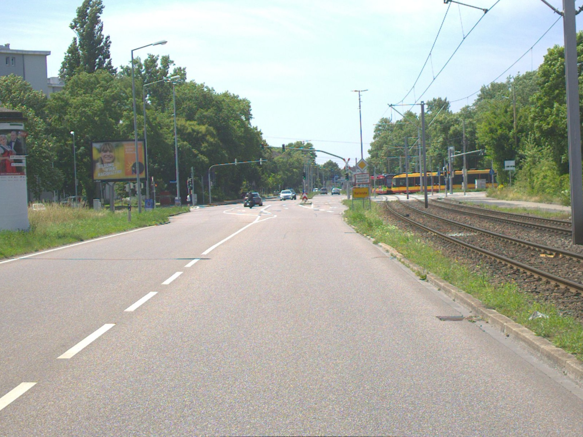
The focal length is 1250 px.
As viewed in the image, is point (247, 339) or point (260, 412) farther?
point (247, 339)

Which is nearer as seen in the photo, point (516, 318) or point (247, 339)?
point (247, 339)

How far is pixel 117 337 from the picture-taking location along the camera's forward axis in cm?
1296

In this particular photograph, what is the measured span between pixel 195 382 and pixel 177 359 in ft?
4.57

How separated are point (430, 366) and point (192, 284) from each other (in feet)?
29.9

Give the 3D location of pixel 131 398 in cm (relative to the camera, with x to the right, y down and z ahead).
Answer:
(-117, 131, 914)

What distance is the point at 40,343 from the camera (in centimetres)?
1236

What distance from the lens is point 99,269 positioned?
922 inches

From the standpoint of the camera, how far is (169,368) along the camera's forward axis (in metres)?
10.6

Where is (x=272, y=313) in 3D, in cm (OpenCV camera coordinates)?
(-24, 117, 1547)

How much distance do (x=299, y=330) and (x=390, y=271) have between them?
9366 millimetres

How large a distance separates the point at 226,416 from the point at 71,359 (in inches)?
124

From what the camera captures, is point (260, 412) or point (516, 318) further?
point (516, 318)

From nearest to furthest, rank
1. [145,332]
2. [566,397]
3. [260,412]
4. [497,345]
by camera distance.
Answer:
[260,412]
[566,397]
[497,345]
[145,332]

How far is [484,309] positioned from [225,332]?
383 cm

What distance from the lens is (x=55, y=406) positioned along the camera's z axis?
28.8ft

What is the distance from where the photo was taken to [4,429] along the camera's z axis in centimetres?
797

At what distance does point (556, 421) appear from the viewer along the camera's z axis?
27.3ft

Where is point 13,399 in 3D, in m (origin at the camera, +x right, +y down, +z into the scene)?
(-2.03, 1.31, 9.14)

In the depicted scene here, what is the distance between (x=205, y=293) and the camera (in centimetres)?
1821

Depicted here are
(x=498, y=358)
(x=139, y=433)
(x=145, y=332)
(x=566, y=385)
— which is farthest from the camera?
(x=145, y=332)

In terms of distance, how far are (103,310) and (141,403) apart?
688 centimetres

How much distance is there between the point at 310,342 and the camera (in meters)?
12.6
